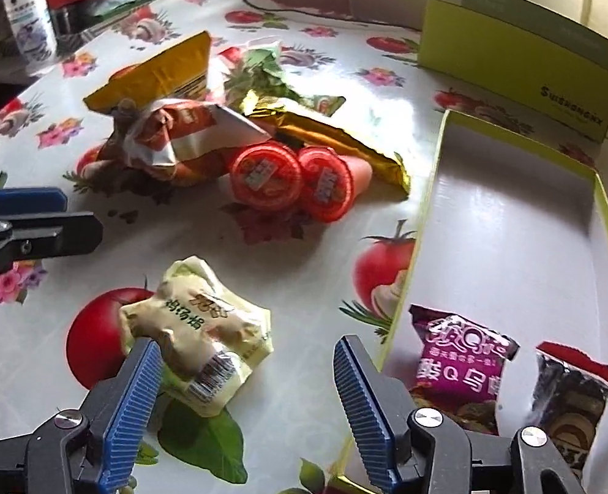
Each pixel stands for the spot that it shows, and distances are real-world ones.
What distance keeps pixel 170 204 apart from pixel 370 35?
1.426 feet

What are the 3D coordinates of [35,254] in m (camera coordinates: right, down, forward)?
(-0.103, 0.003, 0.119)

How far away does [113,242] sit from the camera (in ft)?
0.735

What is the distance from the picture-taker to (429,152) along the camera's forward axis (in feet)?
0.993

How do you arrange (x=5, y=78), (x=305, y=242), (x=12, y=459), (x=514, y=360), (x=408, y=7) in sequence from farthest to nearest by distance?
(x=408, y=7)
(x=5, y=78)
(x=305, y=242)
(x=514, y=360)
(x=12, y=459)

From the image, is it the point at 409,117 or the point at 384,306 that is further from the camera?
the point at 409,117

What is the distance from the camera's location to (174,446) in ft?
0.489

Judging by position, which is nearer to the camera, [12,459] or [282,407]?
[12,459]

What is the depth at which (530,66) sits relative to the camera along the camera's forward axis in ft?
1.171

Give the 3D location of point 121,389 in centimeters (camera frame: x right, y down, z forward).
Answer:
(-4.5, 3.7, 8.3)

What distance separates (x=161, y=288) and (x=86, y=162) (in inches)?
6.76

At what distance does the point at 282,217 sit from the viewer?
244 millimetres

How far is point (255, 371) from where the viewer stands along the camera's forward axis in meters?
0.177

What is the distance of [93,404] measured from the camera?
75mm

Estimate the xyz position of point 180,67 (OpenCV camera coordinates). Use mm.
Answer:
(-86, -133, 244)

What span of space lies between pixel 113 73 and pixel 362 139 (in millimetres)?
347

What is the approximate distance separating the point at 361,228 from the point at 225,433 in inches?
5.83

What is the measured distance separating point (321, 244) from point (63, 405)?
17.5cm

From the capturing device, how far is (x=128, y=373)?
9.0 cm

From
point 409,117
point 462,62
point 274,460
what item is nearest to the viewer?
point 274,460

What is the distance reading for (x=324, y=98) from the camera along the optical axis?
279 mm

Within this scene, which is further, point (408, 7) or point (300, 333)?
point (408, 7)

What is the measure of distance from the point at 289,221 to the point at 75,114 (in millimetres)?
282
